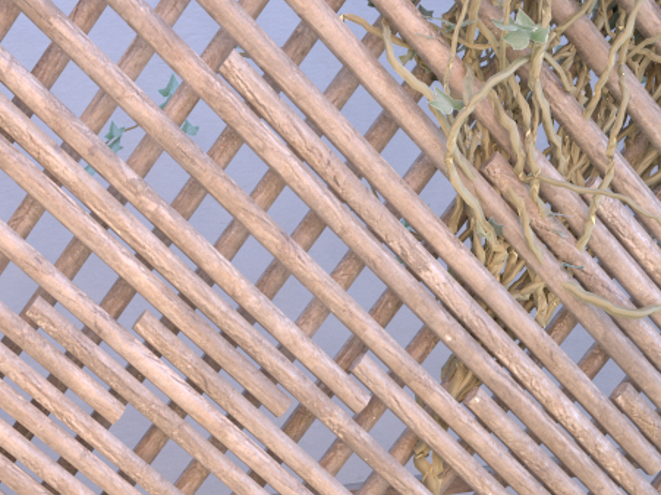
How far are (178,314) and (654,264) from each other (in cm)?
72

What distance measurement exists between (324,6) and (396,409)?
510 millimetres

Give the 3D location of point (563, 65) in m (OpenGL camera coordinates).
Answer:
(0.32, 0.22, -1.99)

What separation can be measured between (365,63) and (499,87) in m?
0.20

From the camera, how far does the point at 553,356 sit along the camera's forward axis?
1.94 metres

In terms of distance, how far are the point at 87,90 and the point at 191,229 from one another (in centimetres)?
152

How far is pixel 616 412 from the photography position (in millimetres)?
1977

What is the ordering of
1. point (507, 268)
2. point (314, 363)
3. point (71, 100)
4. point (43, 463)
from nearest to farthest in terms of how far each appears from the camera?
1. point (43, 463)
2. point (314, 363)
3. point (507, 268)
4. point (71, 100)

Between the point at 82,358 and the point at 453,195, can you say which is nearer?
the point at 82,358

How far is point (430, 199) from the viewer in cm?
338

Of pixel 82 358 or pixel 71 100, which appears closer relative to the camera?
pixel 82 358

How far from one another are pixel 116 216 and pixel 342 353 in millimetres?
387

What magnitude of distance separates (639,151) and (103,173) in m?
0.80

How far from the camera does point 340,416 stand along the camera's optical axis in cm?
184

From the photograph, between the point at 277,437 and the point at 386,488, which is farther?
the point at 386,488

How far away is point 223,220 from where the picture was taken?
129 inches

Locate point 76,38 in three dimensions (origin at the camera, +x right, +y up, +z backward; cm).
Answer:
(-32, 24, -175)

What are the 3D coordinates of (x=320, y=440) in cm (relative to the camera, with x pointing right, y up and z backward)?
(-2, -46, -331)

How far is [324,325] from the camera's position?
3321 millimetres

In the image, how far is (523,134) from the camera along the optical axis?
1.94 metres

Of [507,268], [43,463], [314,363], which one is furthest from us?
[507,268]

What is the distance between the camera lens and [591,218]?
6.39 feet

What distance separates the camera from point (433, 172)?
1.96m
